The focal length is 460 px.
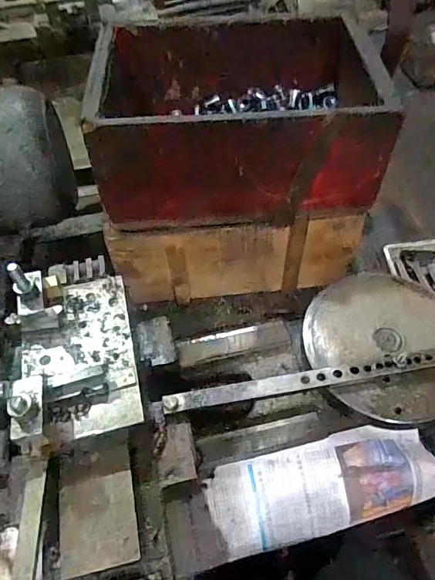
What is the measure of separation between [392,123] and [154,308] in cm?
41.0

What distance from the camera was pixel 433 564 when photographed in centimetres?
115.2

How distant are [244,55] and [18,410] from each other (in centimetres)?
55.7

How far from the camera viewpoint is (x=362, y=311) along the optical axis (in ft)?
1.788

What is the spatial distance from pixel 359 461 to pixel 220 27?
0.591 m

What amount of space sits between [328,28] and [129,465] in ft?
2.034

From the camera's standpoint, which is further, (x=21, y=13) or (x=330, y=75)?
(x=21, y=13)

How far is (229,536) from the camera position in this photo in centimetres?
53.0

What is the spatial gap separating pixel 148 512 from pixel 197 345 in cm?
19.4

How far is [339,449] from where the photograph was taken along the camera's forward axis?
556 millimetres

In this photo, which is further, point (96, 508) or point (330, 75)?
point (330, 75)

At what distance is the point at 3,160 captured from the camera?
0.582m

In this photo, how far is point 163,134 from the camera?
512 mm

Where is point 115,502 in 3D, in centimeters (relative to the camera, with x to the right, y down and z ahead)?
(-9.4, 19.5, 42.2)

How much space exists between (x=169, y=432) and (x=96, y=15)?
96.6 cm

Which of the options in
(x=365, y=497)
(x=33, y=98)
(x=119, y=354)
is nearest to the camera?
(x=119, y=354)

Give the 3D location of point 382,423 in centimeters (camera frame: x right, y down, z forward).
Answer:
(17.2, 13.9, 48.1)

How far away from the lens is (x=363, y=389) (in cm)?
49.3

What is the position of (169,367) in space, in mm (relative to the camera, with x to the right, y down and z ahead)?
(-58, 93, 550)

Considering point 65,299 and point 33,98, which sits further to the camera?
point 33,98

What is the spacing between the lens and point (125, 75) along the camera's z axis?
0.678m

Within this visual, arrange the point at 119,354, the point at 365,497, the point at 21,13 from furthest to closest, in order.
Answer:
1. the point at 21,13
2. the point at 365,497
3. the point at 119,354

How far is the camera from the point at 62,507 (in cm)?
42.2
